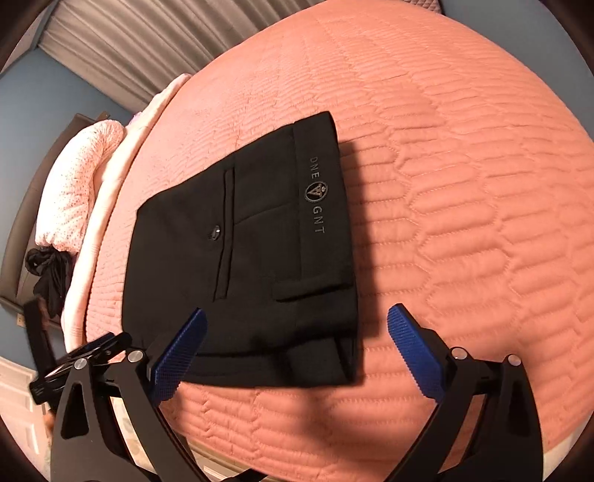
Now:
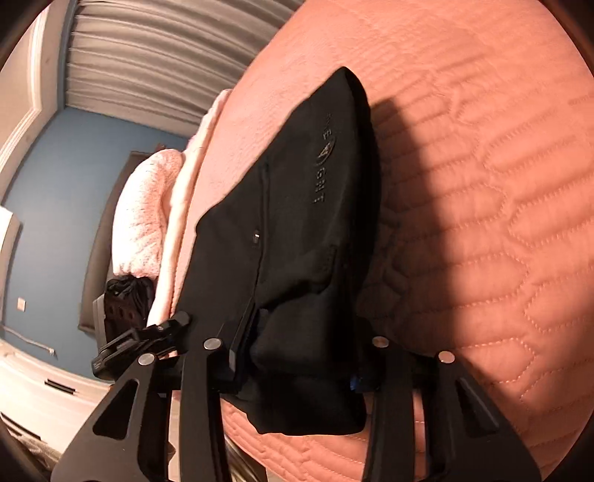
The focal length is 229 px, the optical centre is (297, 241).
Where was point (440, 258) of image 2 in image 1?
[368, 262]
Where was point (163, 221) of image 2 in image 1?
[92, 194]
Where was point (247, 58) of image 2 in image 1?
[216, 48]
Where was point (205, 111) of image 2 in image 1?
[157, 90]
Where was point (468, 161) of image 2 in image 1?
[398, 201]
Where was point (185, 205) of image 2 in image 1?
[119, 183]
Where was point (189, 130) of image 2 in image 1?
[134, 104]
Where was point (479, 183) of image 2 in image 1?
[403, 217]
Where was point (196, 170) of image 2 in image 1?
[136, 149]
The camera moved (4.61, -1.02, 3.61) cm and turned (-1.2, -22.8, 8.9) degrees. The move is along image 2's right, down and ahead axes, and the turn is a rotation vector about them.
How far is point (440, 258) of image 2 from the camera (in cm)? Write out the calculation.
Same point in image 1: (368, 262)
Lens distortion: too large to triangulate
Depth by eye ≈ 10.7 cm
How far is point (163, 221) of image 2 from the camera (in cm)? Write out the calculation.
Same point in image 1: (92, 194)
Lens distortion: too large to triangulate
Depth by eye ≈ 105.2 cm
